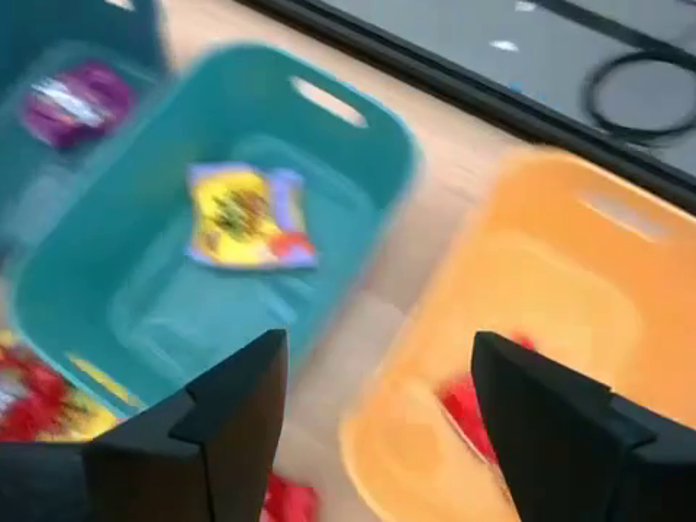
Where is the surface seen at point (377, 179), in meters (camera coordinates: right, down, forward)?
(0.019, -0.052, 0.300)

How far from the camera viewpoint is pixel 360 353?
0.297 metres

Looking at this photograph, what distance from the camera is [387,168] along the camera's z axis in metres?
0.284

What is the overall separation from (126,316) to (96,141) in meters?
0.137

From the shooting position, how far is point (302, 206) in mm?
321

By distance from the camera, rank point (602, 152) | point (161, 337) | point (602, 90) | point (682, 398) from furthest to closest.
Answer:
point (602, 90)
point (602, 152)
point (161, 337)
point (682, 398)

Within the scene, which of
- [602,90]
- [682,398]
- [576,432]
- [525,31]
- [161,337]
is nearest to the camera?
[576,432]

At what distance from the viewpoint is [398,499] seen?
0.233 metres

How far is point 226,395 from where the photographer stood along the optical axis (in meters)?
0.070

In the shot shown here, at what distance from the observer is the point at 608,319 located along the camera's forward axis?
0.301 m

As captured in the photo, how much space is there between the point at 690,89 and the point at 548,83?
0.368m

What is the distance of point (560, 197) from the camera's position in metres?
0.274

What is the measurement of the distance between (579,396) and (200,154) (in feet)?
0.926

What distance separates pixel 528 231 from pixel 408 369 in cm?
11.8

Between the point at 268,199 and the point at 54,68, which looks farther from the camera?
the point at 54,68

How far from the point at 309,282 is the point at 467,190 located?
130 mm

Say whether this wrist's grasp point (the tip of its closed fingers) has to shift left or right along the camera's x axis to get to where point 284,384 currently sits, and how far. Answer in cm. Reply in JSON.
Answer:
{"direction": "left", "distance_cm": 2.1}

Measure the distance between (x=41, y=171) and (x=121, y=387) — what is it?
0.193 m

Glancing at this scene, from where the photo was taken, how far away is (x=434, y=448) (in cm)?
27.7

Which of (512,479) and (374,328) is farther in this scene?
(374,328)

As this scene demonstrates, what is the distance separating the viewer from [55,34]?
35.0 centimetres

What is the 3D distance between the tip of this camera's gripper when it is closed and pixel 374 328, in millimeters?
194

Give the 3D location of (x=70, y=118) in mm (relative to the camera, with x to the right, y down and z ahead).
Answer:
(-201, -103, 332)

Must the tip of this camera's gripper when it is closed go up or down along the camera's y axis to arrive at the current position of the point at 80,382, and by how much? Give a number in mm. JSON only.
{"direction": "down", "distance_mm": 36}

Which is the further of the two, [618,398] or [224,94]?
[224,94]

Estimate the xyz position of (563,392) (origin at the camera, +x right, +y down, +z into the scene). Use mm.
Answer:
(34, 21, 74)

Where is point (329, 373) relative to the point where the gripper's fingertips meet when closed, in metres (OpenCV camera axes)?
(-0.019, 0.051, 0.183)
